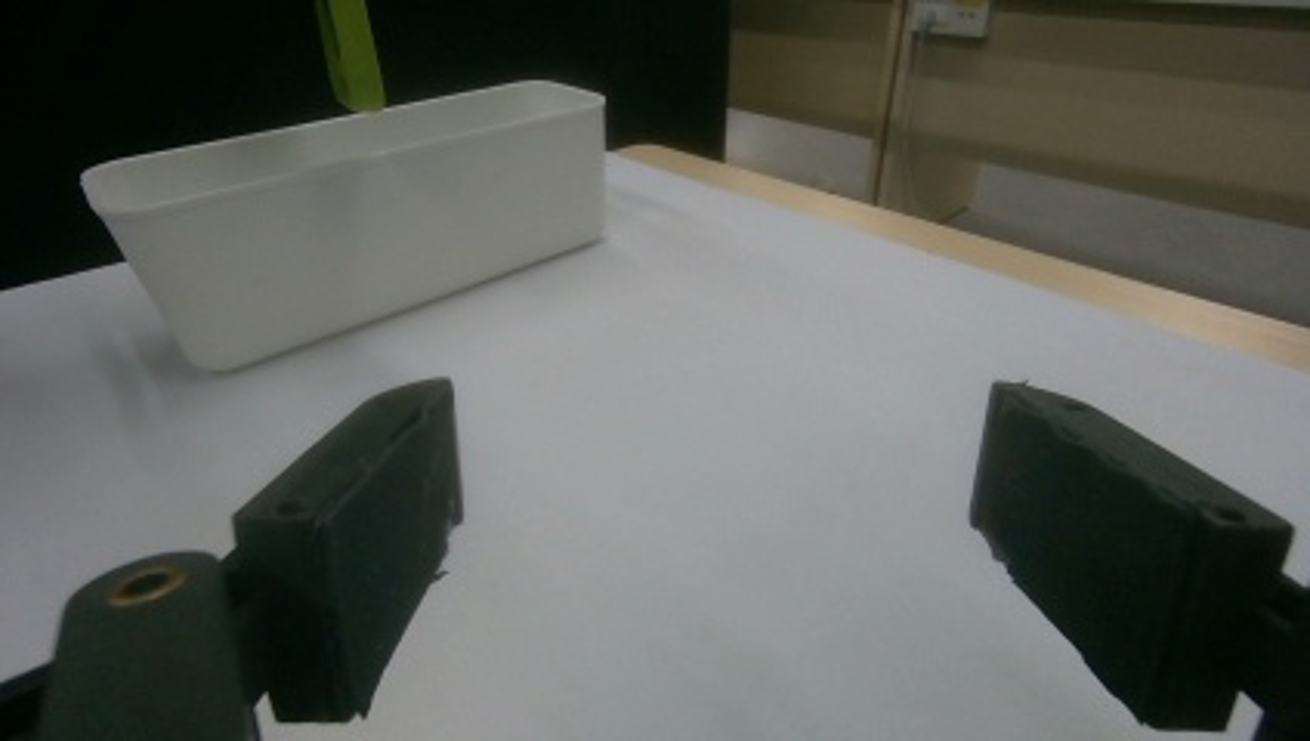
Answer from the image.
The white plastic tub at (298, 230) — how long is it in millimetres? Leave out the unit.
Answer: 253
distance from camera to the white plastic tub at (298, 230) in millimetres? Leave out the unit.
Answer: 337
